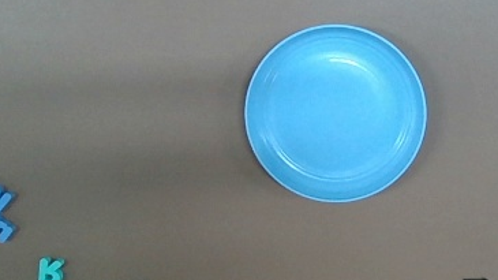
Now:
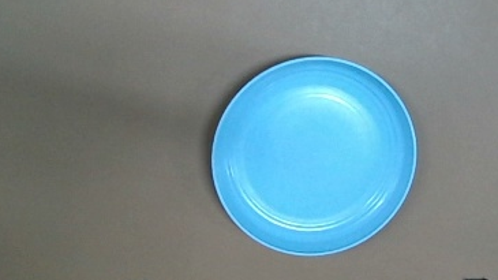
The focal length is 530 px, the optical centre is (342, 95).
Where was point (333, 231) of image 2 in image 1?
[374, 173]
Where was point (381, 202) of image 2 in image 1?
[407, 136]
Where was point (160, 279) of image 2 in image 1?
[250, 251]
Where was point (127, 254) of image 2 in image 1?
[218, 238]
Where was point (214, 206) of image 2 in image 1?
[271, 181]
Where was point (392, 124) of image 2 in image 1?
[391, 66]
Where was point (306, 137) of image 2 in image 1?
[323, 100]
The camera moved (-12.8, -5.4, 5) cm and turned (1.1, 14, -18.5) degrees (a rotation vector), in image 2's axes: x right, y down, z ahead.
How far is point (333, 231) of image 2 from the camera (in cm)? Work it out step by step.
Same point in image 1: (374, 173)
Lens distortion: small
Corrected for the turn = (374, 173) rotated by (-1.1, -14, 18.5) degrees = (216, 170)
Disparity in x = 216 - 333 = -117 px
Pixels from centre = 216 - 342 = -126 px
Depth = (focal length * move right - pixels from centre * move ahead) / disparity = (530 * (-12.8) - (-126) * 5) / (-117) = (-6784 - (-630)) / (-117) = -6154 / (-117) = 52.6 cm
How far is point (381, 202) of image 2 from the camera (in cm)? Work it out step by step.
Same point in image 1: (407, 136)
Lens distortion: small
Corrected for the turn = (407, 136) rotated by (-1.1, -14, 18.5) degrees = (261, 144)
Disparity in x = 261 - 381 = -120 px
Pixels from centre = 261 - 342 = -81 px
Depth = (focal length * move right - pixels from centre * move ahead) / disparity = (530 * (-12.8) - (-81) * 5) / (-120) = (-6784 - (-405)) / (-120) = -6379 / (-120) = 53.2 cm
